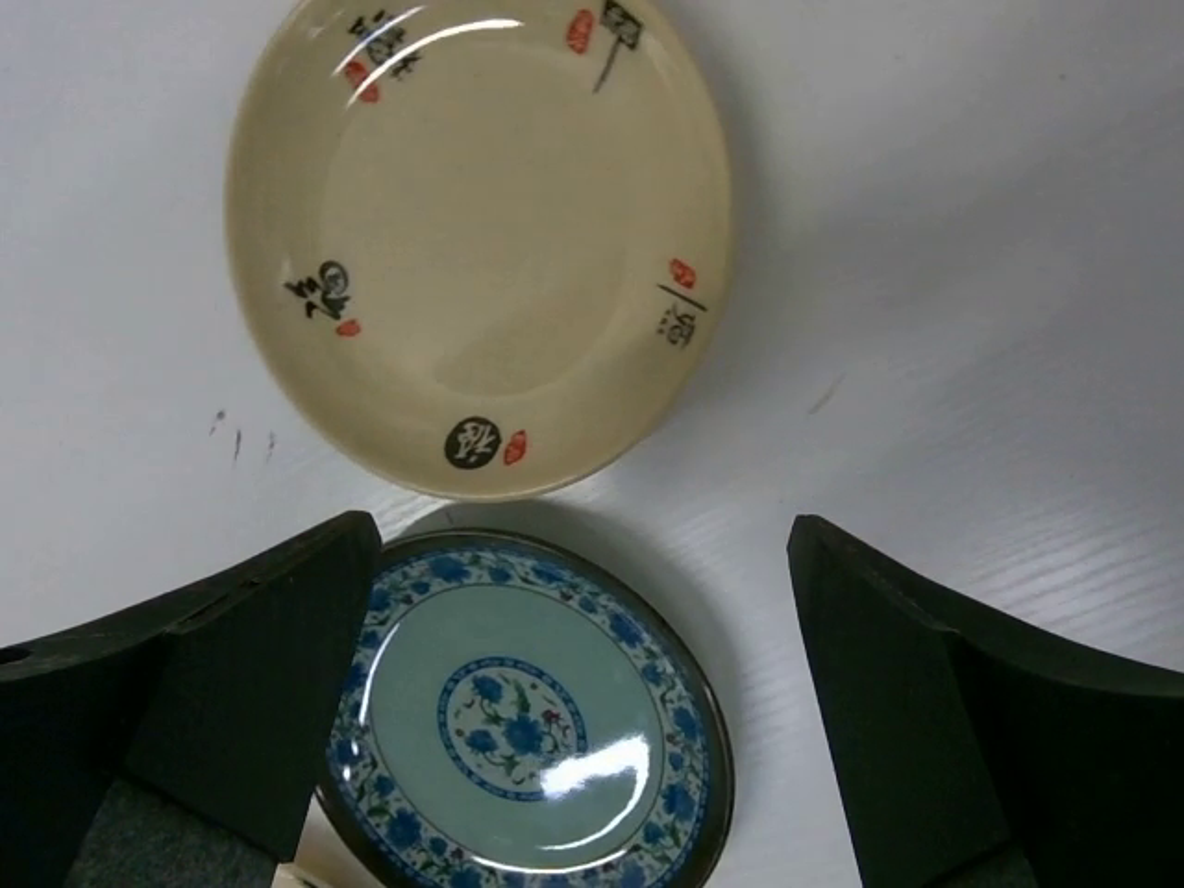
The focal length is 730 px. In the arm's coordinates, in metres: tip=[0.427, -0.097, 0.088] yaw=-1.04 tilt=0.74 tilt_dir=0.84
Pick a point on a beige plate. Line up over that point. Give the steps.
Beige plate: pixel (478, 189)
Where the gripper would land: (653, 466)
Offset right in the picture ≈ -0.051 m
Offset up in the picture ≈ 0.080 m
Picture right, in the arm's axes = (cos(yaw), sin(yaw)) = (cos(-1.04), sin(-1.04)) = (0.506, -0.862)
Picture up, in the arm's axes = (-sin(yaw), cos(yaw)) = (0.862, 0.506)
Move = offset right * picture right + offset up * picture up = -0.051 * (0.506, -0.862) + 0.080 * (0.862, 0.506) = (0.043, 0.084) m
New position = tip + move = (0.427, -0.097) + (0.043, 0.084) = (0.470, -0.013) m
Distance to move = sqrt(0.043^2 + 0.084^2) = 0.094 m
Already lined up (within 0.02 m)? 0.094 >= 0.02, so no
